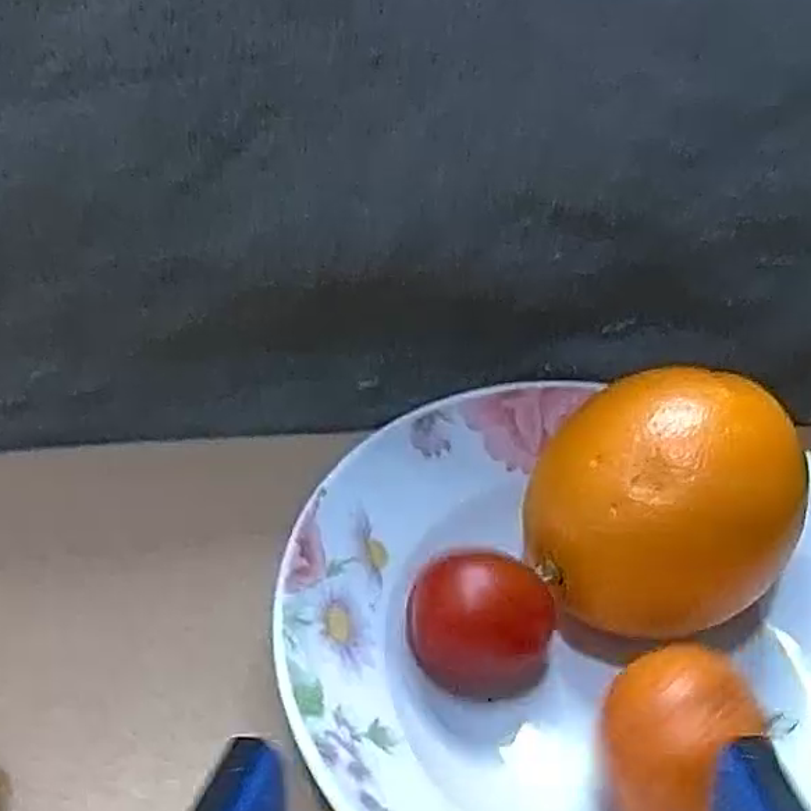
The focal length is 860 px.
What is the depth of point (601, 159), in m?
0.219
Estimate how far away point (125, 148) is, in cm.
17.7
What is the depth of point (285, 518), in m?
0.232
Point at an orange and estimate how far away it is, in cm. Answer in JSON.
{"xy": [667, 501], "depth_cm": 18.4}
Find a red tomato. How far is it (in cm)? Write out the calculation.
Pixel: (482, 614)
Edge pixels: (408, 605), (548, 640)
Apparent span = √((548 − 408)² + (640 − 605)²) = 144 px
Physical span ≈ 3.3 cm
Depth = focal length × physical span ÷ apparent span = 860 × 3.3 ÷ 144 = 19.7 cm
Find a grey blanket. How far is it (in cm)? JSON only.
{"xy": [219, 99], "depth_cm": 17.7}
